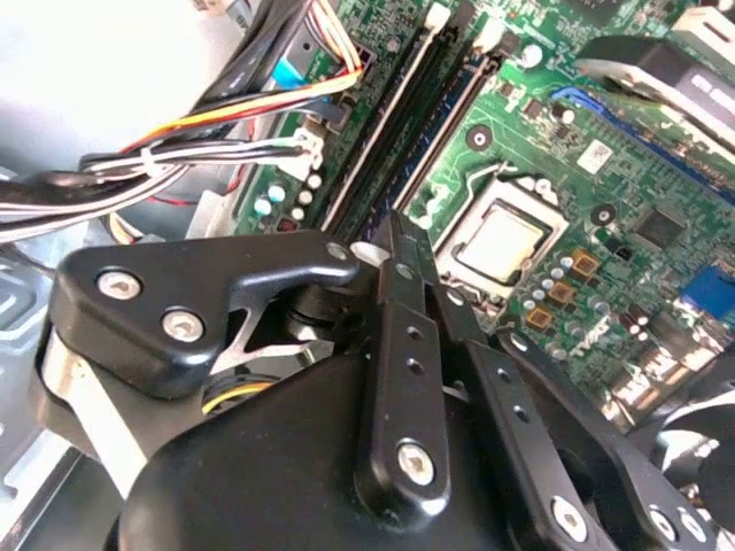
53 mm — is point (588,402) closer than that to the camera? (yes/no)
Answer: No.
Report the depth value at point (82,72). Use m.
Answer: 0.210 m.
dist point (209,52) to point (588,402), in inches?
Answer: 8.1 in.
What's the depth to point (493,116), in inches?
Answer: 8.0 in.
